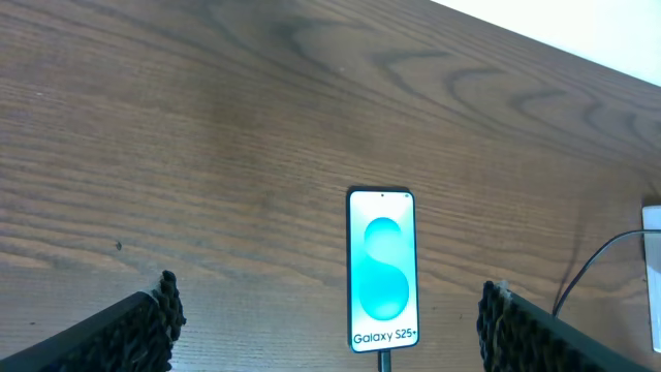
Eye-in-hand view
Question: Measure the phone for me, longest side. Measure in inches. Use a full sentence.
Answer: The overall length of the phone works out to 6.2 inches.

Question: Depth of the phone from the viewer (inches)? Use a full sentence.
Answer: From the look of it, the phone is 13.2 inches from the camera.

